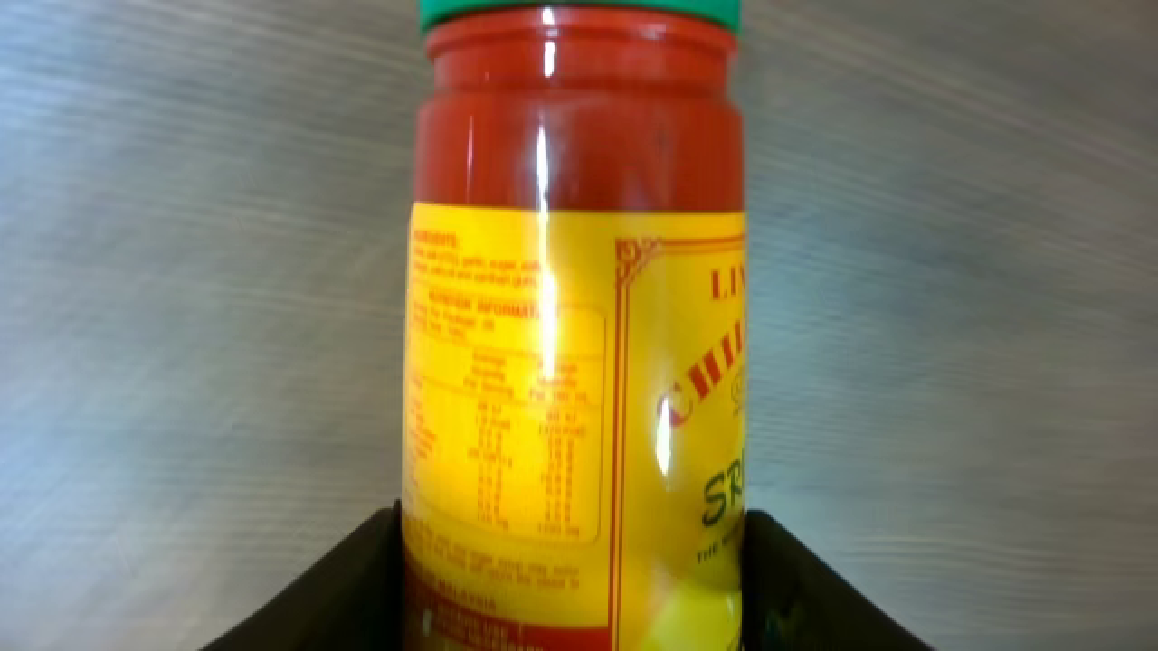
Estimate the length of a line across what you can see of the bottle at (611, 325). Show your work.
Physical span ≈ 4.4 cm
Edge pixels: (408, 325), (744, 325)
Span in the image = 744 − 408 = 336 px
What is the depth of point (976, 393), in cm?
15.2
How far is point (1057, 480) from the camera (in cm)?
17.3
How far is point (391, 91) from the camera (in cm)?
9.6
